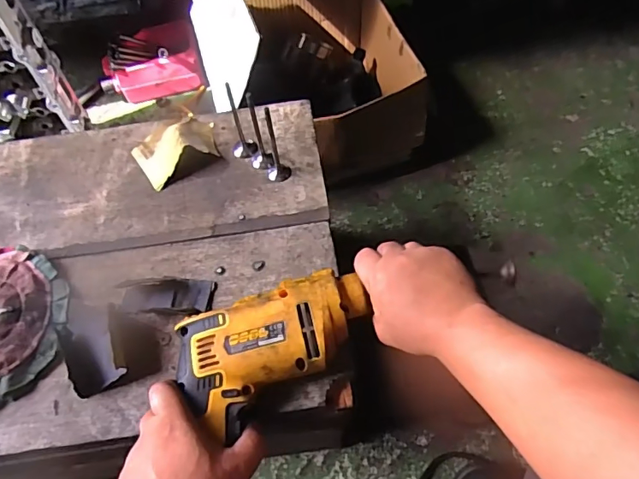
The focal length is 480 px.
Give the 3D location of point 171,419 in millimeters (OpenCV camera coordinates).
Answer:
(-118, 143, 383)

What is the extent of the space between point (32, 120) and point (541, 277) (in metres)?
0.93

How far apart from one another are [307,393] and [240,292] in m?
0.13

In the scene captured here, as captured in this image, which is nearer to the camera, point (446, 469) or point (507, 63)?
point (446, 469)

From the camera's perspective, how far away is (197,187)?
1.924 ft

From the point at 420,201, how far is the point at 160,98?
0.61 metres

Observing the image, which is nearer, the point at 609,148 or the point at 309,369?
the point at 309,369

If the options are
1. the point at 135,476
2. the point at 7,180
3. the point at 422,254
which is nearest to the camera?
the point at 135,476

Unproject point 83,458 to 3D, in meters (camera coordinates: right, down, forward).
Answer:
(-0.274, 0.255, 0.559)

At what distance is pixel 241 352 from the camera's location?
0.41 metres

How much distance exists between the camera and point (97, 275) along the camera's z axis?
1.721 feet

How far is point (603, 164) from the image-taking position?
3.119 ft

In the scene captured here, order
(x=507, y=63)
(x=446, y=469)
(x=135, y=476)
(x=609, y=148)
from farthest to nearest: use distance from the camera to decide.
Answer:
(x=507, y=63) → (x=609, y=148) → (x=446, y=469) → (x=135, y=476)

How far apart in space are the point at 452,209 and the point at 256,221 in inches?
18.83

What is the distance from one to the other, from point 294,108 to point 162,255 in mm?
260

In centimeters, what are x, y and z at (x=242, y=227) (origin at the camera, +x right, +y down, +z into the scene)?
(-8.9, -1.4, 55.9)

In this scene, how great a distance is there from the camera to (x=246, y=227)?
22.04 inches

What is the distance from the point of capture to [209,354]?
1.378 ft

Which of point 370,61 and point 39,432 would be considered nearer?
point 39,432

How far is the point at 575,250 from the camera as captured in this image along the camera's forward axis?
86.3cm

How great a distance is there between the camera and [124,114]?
3.478 ft

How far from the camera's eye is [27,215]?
577 mm

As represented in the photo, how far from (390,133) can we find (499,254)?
0.29 m
